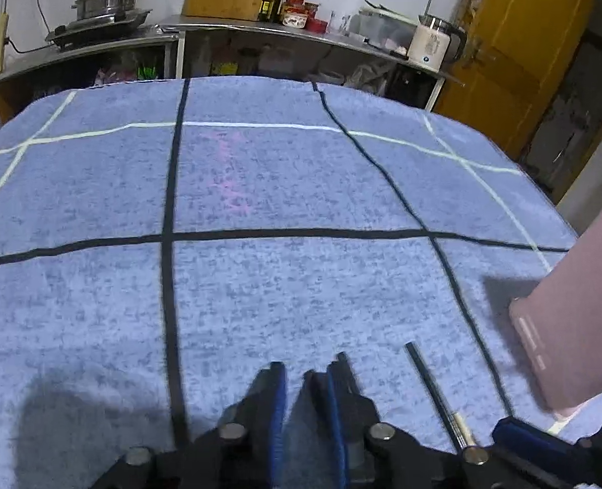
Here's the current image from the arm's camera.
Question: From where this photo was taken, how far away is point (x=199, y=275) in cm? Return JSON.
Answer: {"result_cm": 14.5}

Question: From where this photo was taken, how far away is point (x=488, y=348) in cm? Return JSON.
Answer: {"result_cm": 15.3}

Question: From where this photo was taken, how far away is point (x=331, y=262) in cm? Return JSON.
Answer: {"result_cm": 17.0}

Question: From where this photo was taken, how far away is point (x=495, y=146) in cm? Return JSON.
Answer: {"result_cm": 46.2}

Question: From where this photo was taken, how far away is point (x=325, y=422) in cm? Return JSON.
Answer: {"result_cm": 11.0}

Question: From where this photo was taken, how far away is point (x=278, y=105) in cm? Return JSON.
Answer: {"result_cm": 31.9}

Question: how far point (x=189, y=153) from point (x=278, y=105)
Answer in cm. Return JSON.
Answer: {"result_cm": 14.2}

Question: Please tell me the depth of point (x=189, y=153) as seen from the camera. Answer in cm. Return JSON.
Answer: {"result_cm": 22.0}

